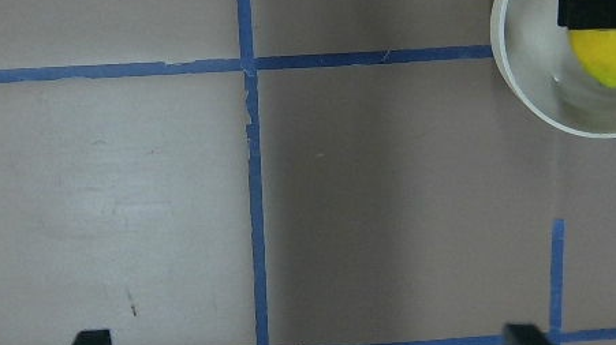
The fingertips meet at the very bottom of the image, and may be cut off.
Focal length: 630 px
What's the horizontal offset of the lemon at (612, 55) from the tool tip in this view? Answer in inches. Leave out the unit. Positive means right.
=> +9
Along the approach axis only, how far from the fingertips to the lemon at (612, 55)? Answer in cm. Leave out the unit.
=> 27
